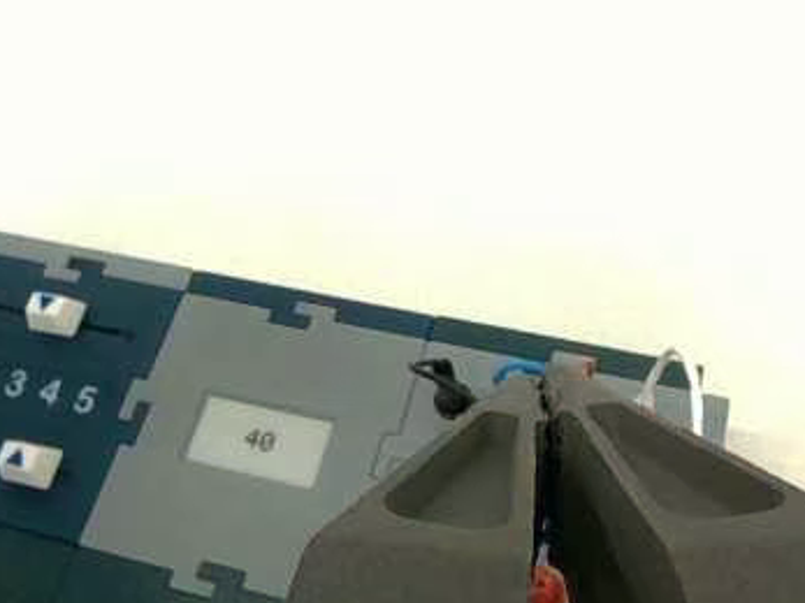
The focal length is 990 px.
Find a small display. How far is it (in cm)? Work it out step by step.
Position in the image: (260, 441)
Edges: (198, 426), (324, 457)
Apparent size = sqrt((324 - 198)^2 + (457 - 426)^2) = 130 px
True size ≈ 4.9 cm
Distance from the camera = focal length * true size / apparent size = 990 * 4.9 / 130 = 37.3 cm
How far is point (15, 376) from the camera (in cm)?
37.4
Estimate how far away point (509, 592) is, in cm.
7.6
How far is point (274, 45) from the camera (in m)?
0.459
